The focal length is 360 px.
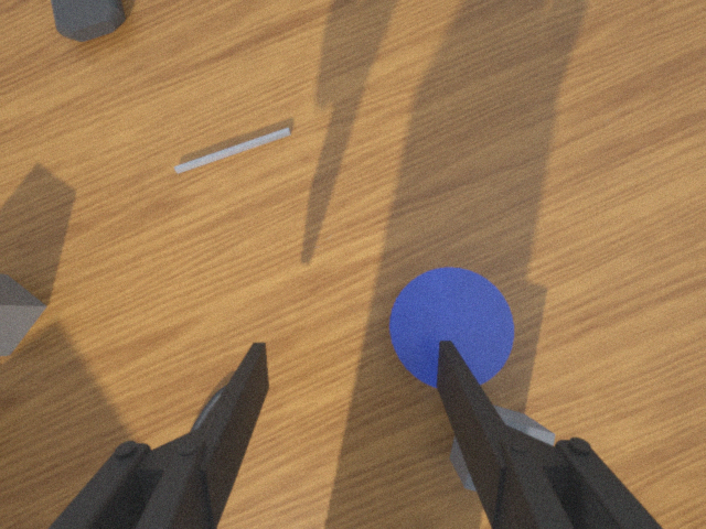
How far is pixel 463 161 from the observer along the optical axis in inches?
7.30

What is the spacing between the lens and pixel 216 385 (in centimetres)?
17.7

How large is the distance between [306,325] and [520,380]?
0.348 ft

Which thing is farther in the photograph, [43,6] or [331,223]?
[43,6]

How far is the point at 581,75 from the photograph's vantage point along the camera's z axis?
0.19 metres

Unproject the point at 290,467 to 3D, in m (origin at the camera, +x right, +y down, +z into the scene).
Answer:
(-0.030, 0.097, 0.169)

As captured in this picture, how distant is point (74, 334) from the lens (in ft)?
0.61

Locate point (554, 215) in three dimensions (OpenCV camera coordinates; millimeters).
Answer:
(101, -25, 178)

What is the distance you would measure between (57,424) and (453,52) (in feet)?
0.93

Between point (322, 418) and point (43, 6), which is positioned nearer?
point (322, 418)

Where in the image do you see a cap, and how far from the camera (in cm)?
(453, 317), 16.2 cm

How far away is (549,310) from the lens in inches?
6.76

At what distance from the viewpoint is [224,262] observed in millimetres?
186

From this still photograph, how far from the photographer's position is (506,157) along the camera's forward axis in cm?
18.4

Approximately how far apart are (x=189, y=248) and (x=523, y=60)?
0.675ft

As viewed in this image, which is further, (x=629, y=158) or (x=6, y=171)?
(x=6, y=171)

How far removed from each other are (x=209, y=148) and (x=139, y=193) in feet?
0.15

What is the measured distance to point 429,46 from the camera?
0.20 metres
